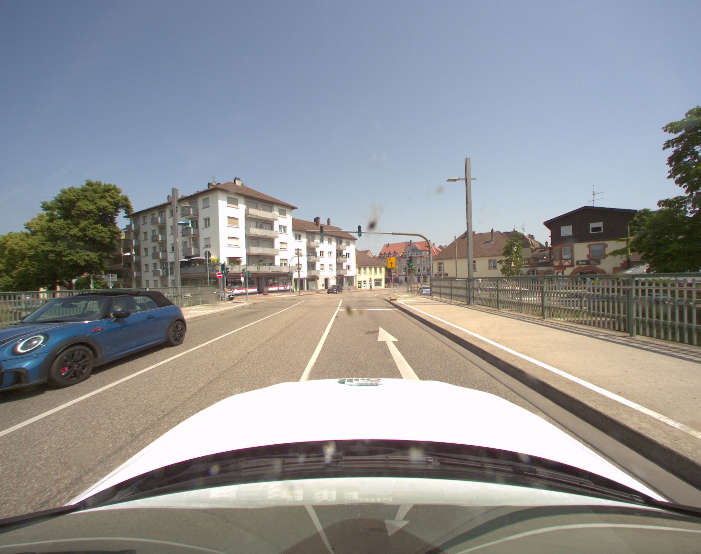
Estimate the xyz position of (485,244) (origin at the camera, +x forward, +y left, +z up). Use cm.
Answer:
(5238, -2668, 629)

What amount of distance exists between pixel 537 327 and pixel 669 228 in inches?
751

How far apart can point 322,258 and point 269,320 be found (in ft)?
151

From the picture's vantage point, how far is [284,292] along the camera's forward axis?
46328 mm

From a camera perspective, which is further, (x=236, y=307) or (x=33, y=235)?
(x=33, y=235)

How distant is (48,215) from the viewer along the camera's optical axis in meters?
40.3

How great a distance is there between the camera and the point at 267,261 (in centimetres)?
4363

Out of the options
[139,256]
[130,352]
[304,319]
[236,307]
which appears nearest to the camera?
[130,352]

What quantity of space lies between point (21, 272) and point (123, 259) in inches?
482

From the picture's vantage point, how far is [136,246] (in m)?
49.6

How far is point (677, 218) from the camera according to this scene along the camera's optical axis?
1682cm

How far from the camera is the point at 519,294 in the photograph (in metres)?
9.06

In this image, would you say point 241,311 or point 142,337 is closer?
point 142,337

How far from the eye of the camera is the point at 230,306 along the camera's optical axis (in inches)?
677

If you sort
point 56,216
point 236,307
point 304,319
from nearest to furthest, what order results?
point 304,319, point 236,307, point 56,216

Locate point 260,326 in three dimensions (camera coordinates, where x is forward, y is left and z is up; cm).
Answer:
(932, 311, -168)

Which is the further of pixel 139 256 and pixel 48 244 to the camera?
pixel 139 256

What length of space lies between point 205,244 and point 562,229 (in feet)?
166

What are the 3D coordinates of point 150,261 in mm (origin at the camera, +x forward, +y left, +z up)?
(47666, 35078, 2600)

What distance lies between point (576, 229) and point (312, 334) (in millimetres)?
43455

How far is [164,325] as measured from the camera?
6345 millimetres

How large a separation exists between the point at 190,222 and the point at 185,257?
5336 mm

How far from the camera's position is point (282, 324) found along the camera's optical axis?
9518 mm
